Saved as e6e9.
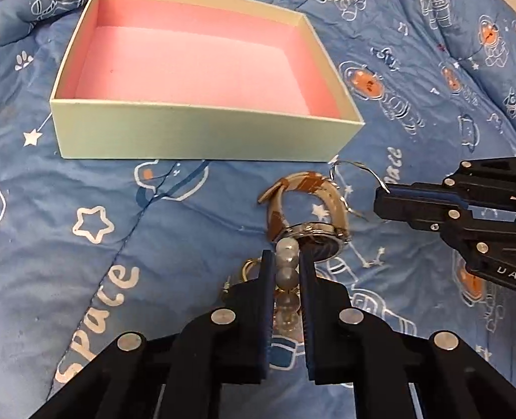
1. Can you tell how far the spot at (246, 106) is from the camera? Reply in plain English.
The spot at (246, 106) appears at a camera distance of 23.7 centimetres.
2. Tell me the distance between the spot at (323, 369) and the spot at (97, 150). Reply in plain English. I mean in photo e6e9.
The distance separating the spot at (323, 369) and the spot at (97, 150) is roughly 16.2 centimetres.
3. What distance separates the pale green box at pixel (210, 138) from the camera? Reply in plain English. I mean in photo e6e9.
By my estimate, the pale green box at pixel (210, 138) is 17.8 centimetres from the camera.
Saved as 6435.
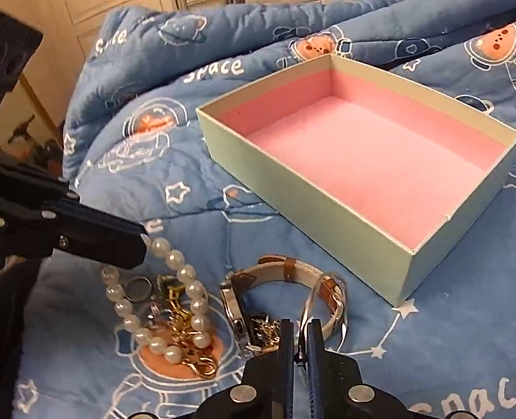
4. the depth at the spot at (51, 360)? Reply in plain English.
The spot at (51, 360) is at a depth of 16.5 centimetres.
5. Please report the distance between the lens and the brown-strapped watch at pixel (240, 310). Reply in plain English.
Seen from the camera, the brown-strapped watch at pixel (240, 310) lies at a depth of 15.6 centimetres.
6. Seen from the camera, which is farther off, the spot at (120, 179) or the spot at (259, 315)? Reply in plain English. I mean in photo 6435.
Of the spot at (120, 179) and the spot at (259, 315), the more remote from the camera is the spot at (120, 179).
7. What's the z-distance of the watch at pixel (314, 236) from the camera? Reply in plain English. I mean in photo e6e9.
Measured from the camera, the watch at pixel (314, 236) is 17.5 centimetres away.
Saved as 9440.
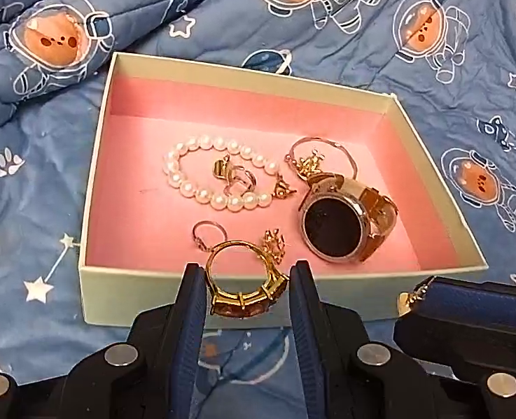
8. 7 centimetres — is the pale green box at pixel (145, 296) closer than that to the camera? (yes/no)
no
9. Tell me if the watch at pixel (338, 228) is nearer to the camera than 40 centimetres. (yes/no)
yes
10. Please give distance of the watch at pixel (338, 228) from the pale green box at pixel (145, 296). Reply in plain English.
The actual distance between the watch at pixel (338, 228) and the pale green box at pixel (145, 296) is close to 11.3 centimetres.
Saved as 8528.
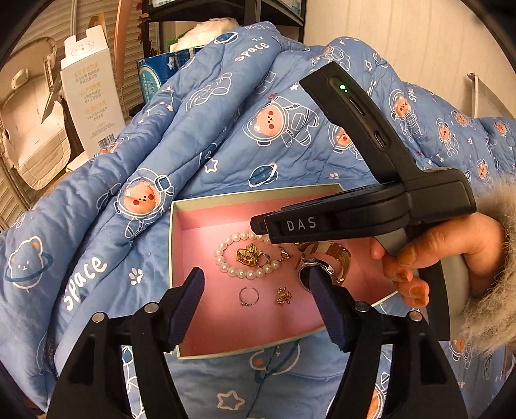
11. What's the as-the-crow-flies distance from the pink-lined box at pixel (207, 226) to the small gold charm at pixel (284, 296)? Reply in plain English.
Taking depth into account, the pink-lined box at pixel (207, 226) and the small gold charm at pixel (284, 296) are 12.0 centimetres apart.
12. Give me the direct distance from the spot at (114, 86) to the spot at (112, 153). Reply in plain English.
The distance separating the spot at (114, 86) and the spot at (112, 153) is roughly 24.7 centimetres.
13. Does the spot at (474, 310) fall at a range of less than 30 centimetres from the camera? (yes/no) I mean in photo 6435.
yes
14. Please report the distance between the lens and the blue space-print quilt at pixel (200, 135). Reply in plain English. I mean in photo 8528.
In camera coordinates, the blue space-print quilt at pixel (200, 135) has a depth of 22.7 centimetres.
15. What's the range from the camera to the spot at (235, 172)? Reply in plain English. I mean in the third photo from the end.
The depth of the spot at (235, 172) is 25.1 centimetres.
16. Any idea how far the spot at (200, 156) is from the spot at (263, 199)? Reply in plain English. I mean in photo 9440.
A straight line from the spot at (200, 156) to the spot at (263, 199) would be 5.0 centimetres long.
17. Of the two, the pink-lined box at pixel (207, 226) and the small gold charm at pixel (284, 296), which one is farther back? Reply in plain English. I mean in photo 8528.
As for the pink-lined box at pixel (207, 226) and the small gold charm at pixel (284, 296), the farther away is the pink-lined box.
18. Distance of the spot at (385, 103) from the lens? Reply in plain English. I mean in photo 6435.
The range from the camera to the spot at (385, 103) is 27.6 centimetres.
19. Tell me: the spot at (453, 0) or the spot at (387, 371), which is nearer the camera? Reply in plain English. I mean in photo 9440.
Out of the spot at (453, 0) and the spot at (387, 371), closest to the camera is the spot at (387, 371).
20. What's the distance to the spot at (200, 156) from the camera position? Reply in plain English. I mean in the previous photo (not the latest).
The spot at (200, 156) is at a depth of 26.8 centimetres.
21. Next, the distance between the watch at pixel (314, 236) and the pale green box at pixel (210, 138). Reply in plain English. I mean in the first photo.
The distance from the watch at pixel (314, 236) to the pale green box at pixel (210, 138) is 8.5 centimetres.
